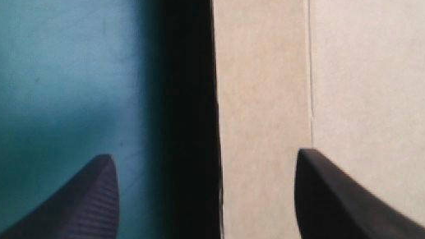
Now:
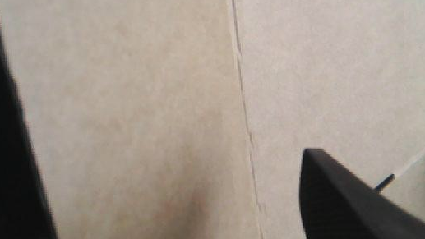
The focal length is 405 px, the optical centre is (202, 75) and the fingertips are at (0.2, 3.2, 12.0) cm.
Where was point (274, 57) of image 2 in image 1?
[336, 124]
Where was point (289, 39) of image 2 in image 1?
[349, 113]
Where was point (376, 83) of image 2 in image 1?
[419, 158]
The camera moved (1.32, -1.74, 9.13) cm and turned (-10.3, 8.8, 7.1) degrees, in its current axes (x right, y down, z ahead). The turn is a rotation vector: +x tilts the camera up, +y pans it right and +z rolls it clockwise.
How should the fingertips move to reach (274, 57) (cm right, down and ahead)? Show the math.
Match in image 1: (336, 124)
Lens distortion: small
With the camera's turn undone = (336, 124) rotated by (10.3, -8.8, -7.1) degrees = (270, 38)
Disparity in y = 38 - 57 = -19 px
Pixels from centre = 38 - 75 = -37 px
Depth = (focal length × move down - pixels from centre × move ahead) / disparity = (405 × (-1.74) - (-37) × 9.13) / (-19) = (-704.7 - (-337.81)) / (-19) = -366.89 / (-19) = 19.3 cm
Right of the camera = (x - centre x) × depth / focal length = (274 - 202) × 19.3 / 405 = 3.4 cm
Down from the camera = (y - centre y) × depth / focal length = (57 - 75) × 19.3 / 405 = -0.9 cm
Offset = (right, down, depth) - fingertips = (3.4, -0.9, 19.3) - (0.2, 3.2, 12.0) = (3.2, -4.1, 7.3) cm
Would the fingertips close on that exact spot? no
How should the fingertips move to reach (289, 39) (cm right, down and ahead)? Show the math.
Match in image 1: (349, 113)
Lens distortion: small
With the camera's turn undone = (349, 113) rotated by (10.3, -8.8, -7.1) degrees = (281, 26)
Disparity in y = 26 - 39 = -13 px
Pixels from centre = 26 - 75 = -49 px
Depth = (focal length × move down - pixels from centre × move ahead) / disparity = (405 × (-1.74) - (-49) × 9.13) / (-13) = (-704.7 - (-447.37)) / (-13) = -257.33 / (-13) = 19.8 cm
Right of the camera = (x - centre x) × depth / focal length = (289 - 202) × 19.8 / 405 = 4.3 cm
Down from the camera = (y - centre y) × depth / focal length = (39 - 75) × 19.8 / 405 = -1.8 cm
Offset = (right, down, depth) - fingertips = (4.3, -1.8, 19.8) - (0.2, 3.2, 12.0) = (4.1, -5.0, 7.8) cm
Would the fingertips close on that exact spot? no
